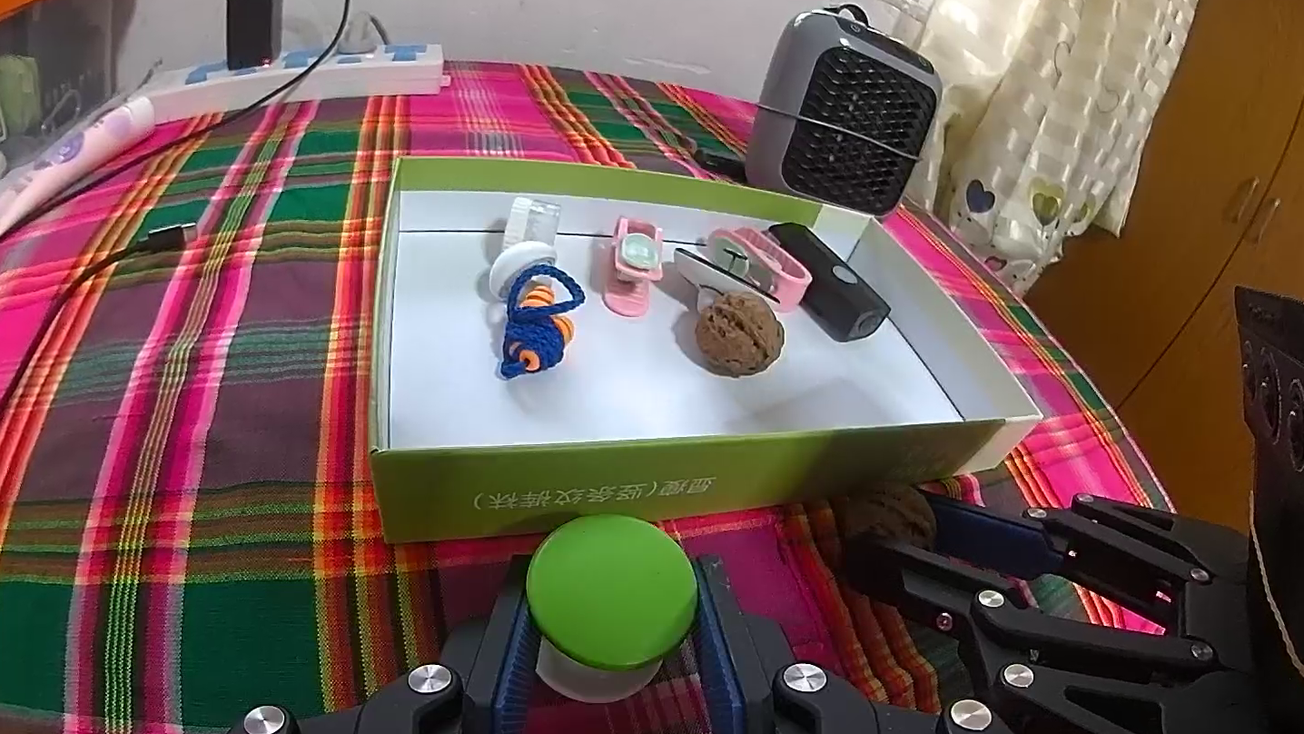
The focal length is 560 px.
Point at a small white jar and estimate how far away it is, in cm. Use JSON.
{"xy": [524, 249], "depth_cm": 17.9}
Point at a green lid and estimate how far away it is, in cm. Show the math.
Position in the image: (610, 594)
Endpoints: (527, 593), (696, 593)
Span in the image = 696 - 527 = 169 px
Actual span ≈ 3.3 cm
Distance = focal length · actual span / span in the image = 560 · 3.3 / 169 = 10.9 cm
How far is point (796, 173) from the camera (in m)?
0.298
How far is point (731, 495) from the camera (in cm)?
14.7
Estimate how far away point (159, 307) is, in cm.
15.6
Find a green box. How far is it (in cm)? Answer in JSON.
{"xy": [706, 481], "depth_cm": 13.7}
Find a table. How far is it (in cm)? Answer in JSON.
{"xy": [161, 449], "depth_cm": 12.4}
